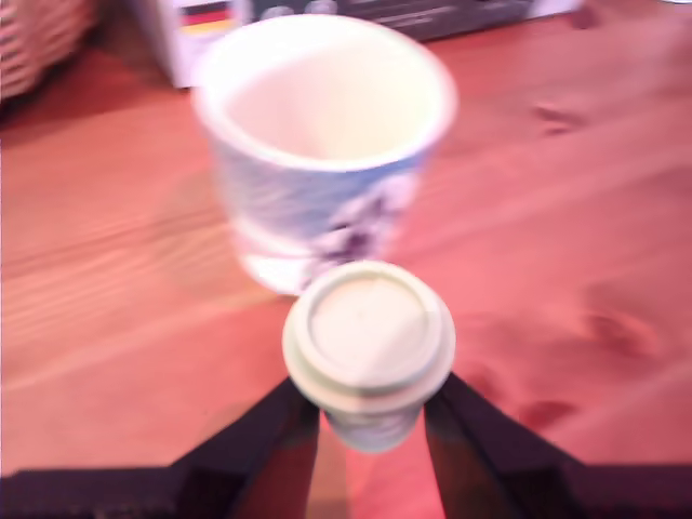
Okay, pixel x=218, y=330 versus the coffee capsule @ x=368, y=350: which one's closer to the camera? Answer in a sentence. The coffee capsule @ x=368, y=350 sits closer.
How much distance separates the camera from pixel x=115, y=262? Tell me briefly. Estimated at 0.21 meters.
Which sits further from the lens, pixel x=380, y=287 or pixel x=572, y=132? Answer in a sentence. Pixel x=572, y=132 lies farther out.
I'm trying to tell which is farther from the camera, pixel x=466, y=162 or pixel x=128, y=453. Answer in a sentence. It's pixel x=466, y=162.
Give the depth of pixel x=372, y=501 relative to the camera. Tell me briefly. Close to 0.16 meters.
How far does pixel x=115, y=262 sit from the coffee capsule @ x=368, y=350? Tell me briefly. About 0.15 meters apart.
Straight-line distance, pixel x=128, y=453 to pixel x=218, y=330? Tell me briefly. Somewhere around 0.05 meters.
